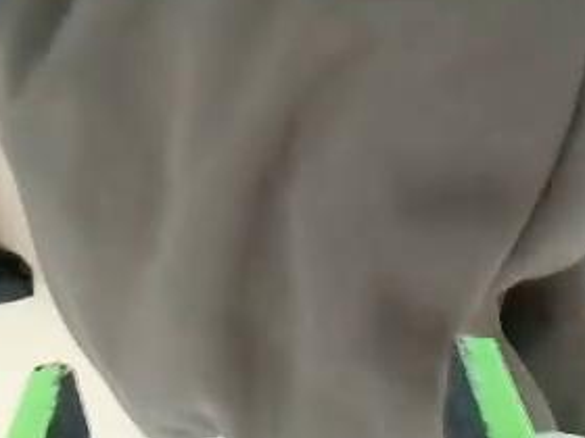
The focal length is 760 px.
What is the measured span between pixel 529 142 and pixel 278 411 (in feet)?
0.359

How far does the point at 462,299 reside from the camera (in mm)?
179

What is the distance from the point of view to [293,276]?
20.0cm

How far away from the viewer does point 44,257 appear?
266mm

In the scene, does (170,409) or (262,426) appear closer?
(262,426)

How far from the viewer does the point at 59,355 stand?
58.0 centimetres

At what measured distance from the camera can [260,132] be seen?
19.6cm

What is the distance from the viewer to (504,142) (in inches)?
6.96

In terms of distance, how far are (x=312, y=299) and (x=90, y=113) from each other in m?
0.087

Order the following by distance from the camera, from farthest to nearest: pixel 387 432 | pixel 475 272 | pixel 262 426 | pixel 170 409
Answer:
pixel 170 409, pixel 262 426, pixel 387 432, pixel 475 272

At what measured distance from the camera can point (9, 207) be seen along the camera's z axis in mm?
477

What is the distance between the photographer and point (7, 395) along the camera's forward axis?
0.627m

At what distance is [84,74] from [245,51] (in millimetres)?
54

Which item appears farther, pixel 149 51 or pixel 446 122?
pixel 149 51

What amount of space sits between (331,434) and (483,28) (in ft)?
0.397

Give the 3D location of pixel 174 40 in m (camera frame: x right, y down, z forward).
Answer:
(-0.033, -0.049, 0.206)

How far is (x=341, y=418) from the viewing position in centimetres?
20.9

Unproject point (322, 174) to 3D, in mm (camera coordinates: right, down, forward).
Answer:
(8, -11, 191)

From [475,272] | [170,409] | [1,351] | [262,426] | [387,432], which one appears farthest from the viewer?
[1,351]

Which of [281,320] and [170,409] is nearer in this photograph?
[281,320]

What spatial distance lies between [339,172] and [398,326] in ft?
0.135

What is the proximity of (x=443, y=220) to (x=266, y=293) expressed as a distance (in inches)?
2.13

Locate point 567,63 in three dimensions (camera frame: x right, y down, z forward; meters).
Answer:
(0.067, -0.038, 0.176)
